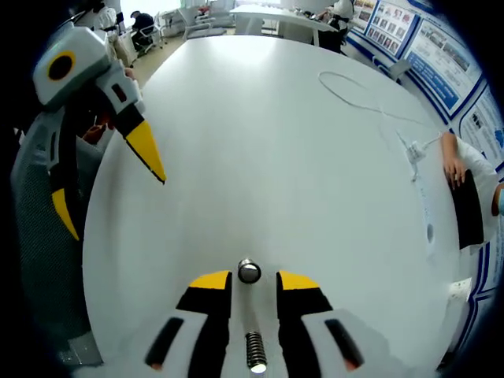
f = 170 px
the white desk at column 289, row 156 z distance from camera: 7.9 inches
